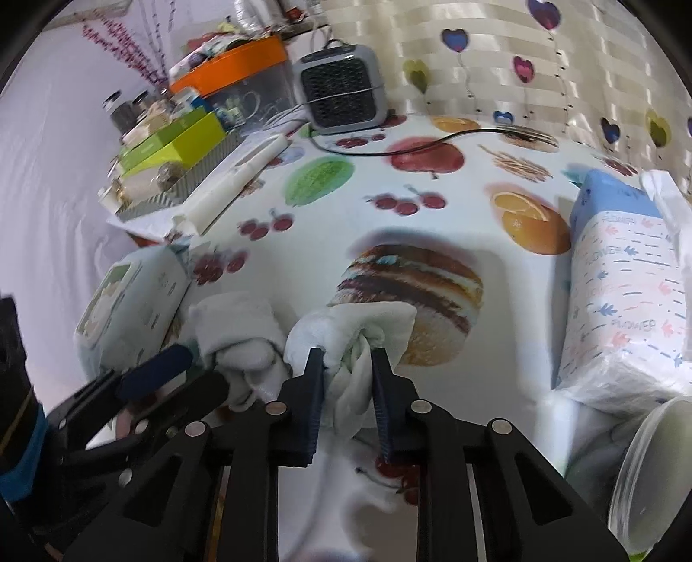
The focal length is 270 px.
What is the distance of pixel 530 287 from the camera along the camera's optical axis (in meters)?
0.141

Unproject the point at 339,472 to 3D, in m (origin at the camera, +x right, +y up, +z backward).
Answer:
(-0.002, -0.094, -0.114)

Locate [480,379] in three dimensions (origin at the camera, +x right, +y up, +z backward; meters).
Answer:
(0.072, -0.047, -0.122)

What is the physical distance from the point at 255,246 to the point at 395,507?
0.229 meters

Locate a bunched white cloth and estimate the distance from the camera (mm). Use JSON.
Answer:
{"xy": [346, 329], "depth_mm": 113}

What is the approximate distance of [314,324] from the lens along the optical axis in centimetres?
12.0

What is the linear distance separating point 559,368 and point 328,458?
0.447 ft

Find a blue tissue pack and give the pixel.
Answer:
[627,303]

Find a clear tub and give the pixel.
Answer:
(649, 476)

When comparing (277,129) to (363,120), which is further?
(277,129)

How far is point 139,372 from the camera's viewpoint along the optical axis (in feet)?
0.391

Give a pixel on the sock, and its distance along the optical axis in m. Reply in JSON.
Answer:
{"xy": [238, 333], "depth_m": 0.131}

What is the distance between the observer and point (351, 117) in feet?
1.044

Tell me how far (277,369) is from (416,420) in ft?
0.260

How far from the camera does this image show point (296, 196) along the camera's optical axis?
0.267 meters

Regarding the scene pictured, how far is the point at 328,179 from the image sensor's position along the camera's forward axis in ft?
0.891

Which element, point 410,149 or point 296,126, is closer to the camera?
point 410,149

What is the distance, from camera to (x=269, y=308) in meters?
0.157

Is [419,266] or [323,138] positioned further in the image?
[323,138]

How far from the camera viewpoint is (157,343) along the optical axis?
0.621 feet

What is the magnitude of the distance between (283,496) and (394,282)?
0.148 meters
